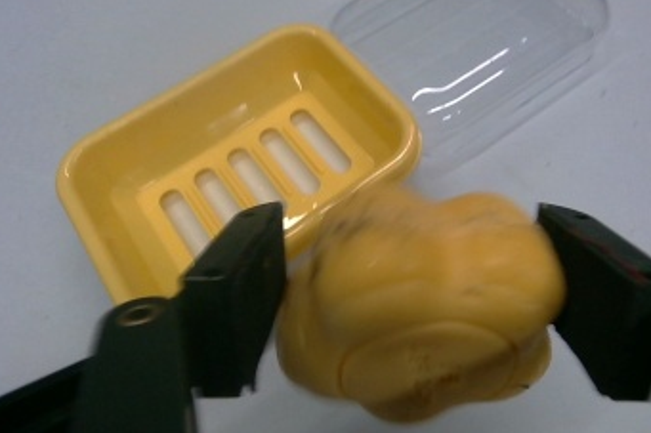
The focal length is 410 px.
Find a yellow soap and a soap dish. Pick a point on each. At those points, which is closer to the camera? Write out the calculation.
Yellow soap: pixel (422, 309), depth ~ 7.2 cm
Soap dish: pixel (138, 170), depth ~ 18.1 cm
Compare the depths: 7.2 < 18.1
Answer: yellow soap
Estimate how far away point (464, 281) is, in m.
0.073
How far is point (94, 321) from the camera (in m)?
0.172
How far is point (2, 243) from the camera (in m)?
0.187
